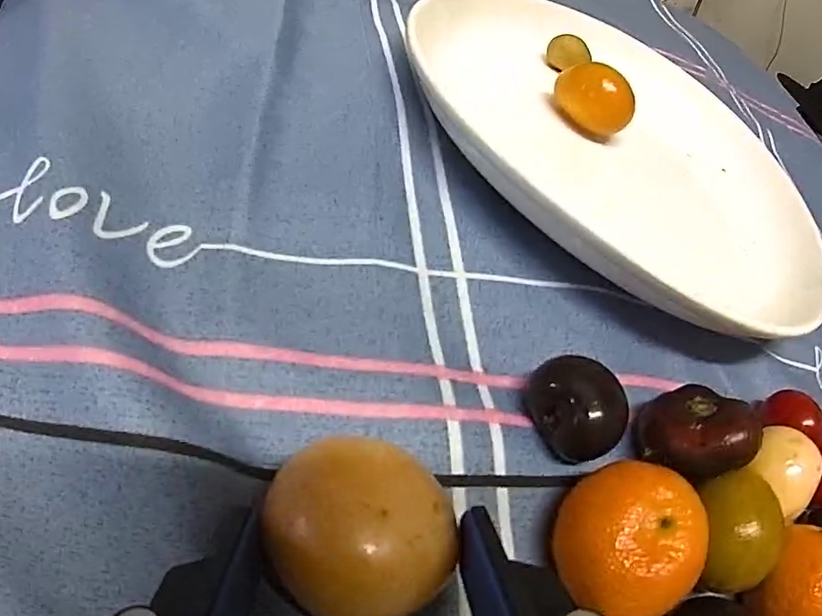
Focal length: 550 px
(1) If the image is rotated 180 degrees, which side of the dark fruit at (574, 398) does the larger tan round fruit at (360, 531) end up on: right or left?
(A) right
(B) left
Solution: A
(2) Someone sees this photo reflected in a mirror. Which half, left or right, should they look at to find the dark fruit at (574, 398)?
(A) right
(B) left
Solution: B
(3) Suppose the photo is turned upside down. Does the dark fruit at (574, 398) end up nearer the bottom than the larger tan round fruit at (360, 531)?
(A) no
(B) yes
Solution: B
